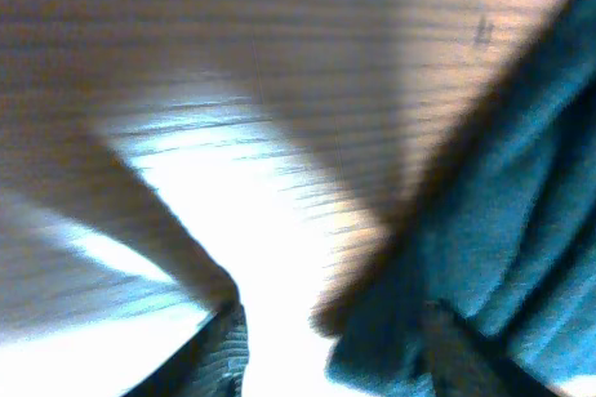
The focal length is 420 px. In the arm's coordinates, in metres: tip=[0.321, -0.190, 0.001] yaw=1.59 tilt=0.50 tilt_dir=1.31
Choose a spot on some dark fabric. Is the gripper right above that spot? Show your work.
Dark fabric: at (570, 241)
Spot straight below the gripper: (310, 284)
Gap right in the image ≈ 0.073 m
Gap up in the image ≈ -0.001 m
Image right, in the arm's axes = (cos(yaw), sin(yaw)) = (cos(1.59), sin(1.59)) = (-0.019, 1.000)
Image up, in the arm's axes = (-sin(yaw), cos(yaw)) = (-1.000, -0.019)
Move = gap right × image right + gap up × image up = 0.073 × (-0.019, 1.000) + (-0.001) × (-1.000, -0.019) = (0.000, 0.073) m
Goal = tip + move = (0.321, -0.190) + (0.000, 0.073) = (0.321, -0.117) m
Distance to move = √(0.000² + 0.073²) = 0.073 m
Lined up (within 0.02 m)? 0.073 ≥ 0.02, so no
